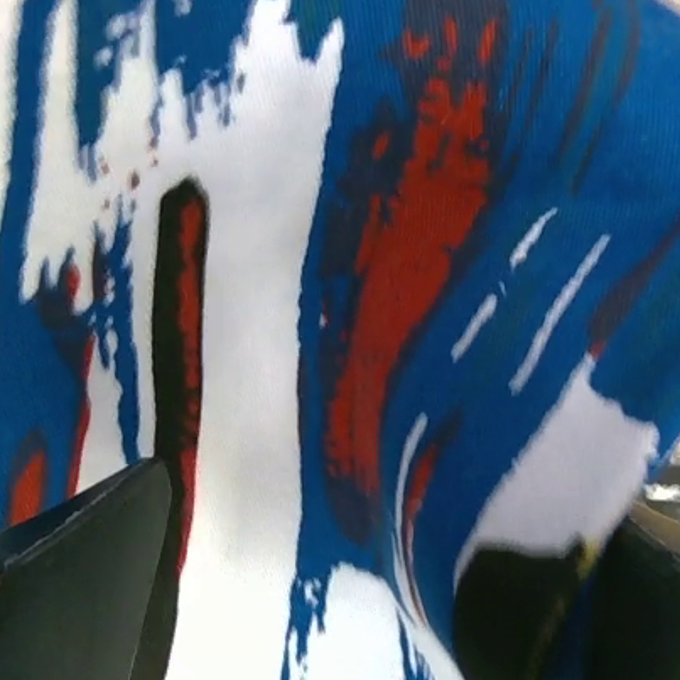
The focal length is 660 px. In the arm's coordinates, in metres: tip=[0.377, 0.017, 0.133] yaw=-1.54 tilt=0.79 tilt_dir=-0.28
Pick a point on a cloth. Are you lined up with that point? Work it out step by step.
Cloth: at (331, 238)
Going straight down, the gripper lands at: (330, 452)
Gap right in the picture ≈ -0.001 m
Gap up in the picture ≈ 0.054 m
Picture right, in the arm's axes = (cos(yaw), sin(yaw)) = (cos(-1.54), sin(-1.54)) = (0.031, -1.000)
Picture up, in the arm's axes = (-sin(yaw), cos(yaw)) = (1.000, 0.031)
Move = gap right * picture right + gap up * picture up = -0.001 * (0.031, -1.000) + 0.054 * (1.000, 0.031) = (0.054, 0.003) m
Target = tip + move = (0.377, 0.017) + (0.054, 0.003) = (0.431, 0.020) m
Distance to move = sqrt(0.054^2 + 0.003^2) = 0.054 m
Lined up (within 0.02 m)? 0.054 >= 0.02, so no
